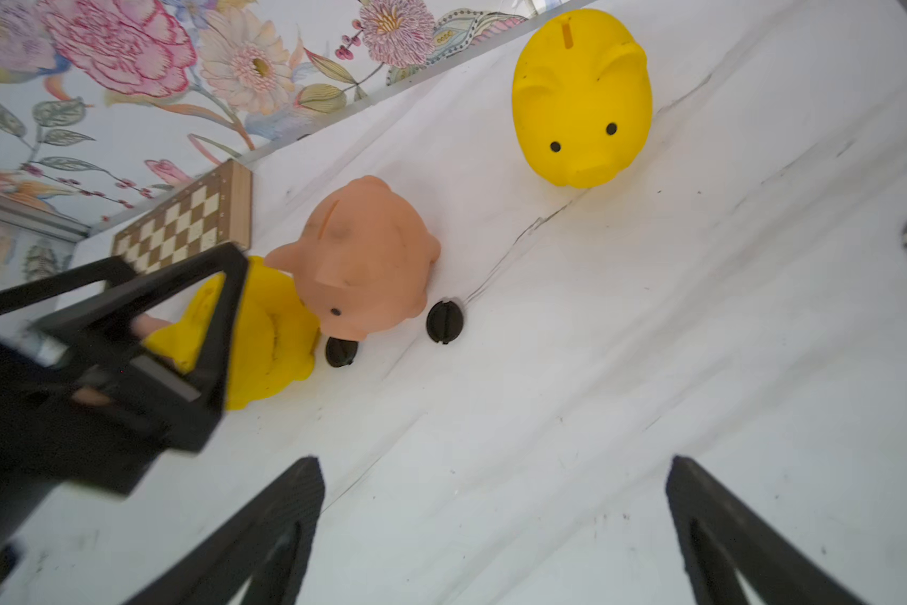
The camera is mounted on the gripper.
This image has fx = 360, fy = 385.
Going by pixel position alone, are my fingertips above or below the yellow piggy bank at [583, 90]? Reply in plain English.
The fingertips appear below the yellow piggy bank at [583, 90] in the image.
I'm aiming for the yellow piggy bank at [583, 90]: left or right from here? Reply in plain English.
Relative to the gripper, the yellow piggy bank at [583, 90] is on the right.
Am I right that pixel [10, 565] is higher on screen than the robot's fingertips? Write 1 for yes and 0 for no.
0.
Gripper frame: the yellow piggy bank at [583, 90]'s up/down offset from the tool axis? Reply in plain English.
Seen from the wrist camera, the yellow piggy bank at [583, 90] sits off the gripper axis vertically, at 86 mm up.
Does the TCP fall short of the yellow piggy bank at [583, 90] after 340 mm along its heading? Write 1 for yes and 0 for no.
0
